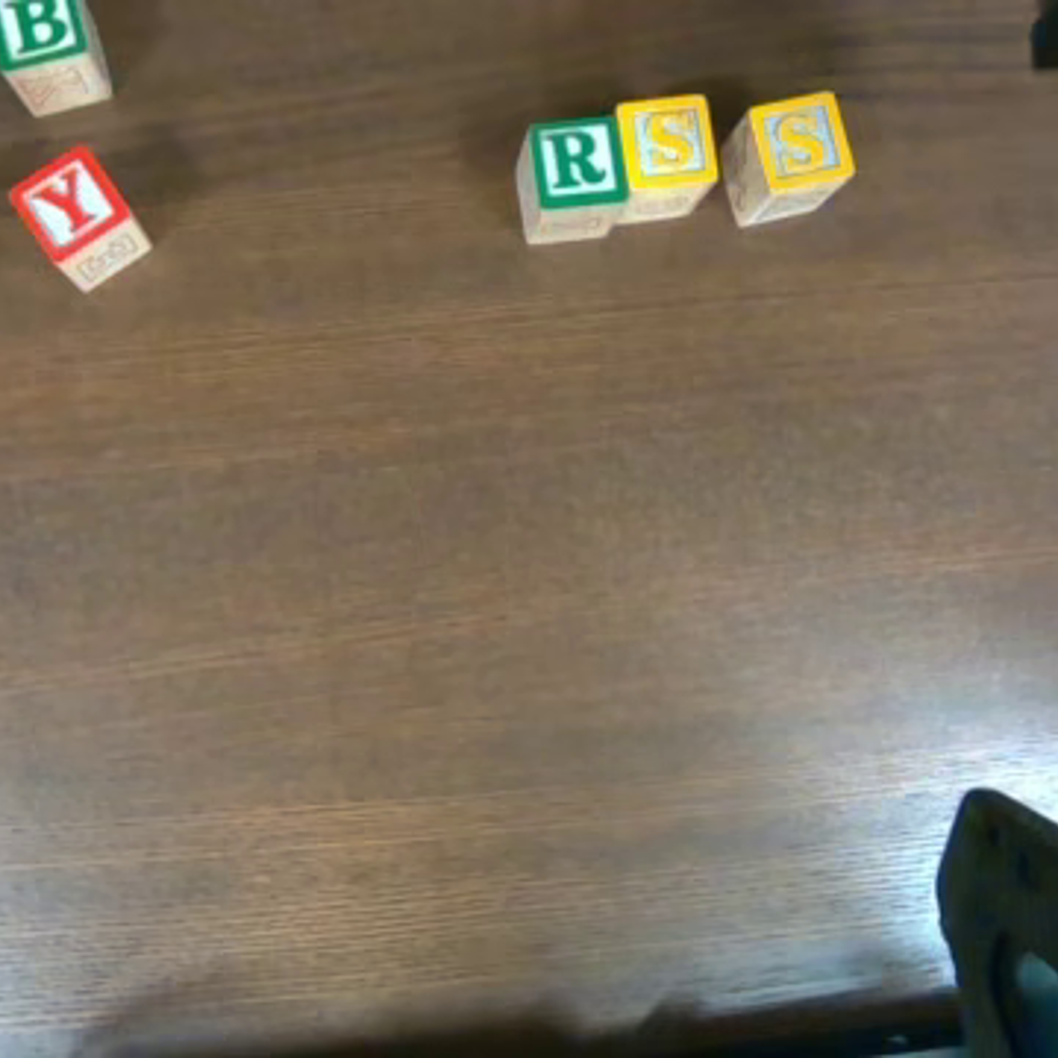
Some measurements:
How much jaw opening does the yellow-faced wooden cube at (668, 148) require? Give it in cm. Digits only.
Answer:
2.9
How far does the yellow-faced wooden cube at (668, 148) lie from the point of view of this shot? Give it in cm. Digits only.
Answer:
31.3
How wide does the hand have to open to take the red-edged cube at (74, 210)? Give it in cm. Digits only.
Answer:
2.9
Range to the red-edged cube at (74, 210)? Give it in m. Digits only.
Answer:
0.308
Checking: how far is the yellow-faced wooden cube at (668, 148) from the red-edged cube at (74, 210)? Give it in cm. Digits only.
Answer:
19.5
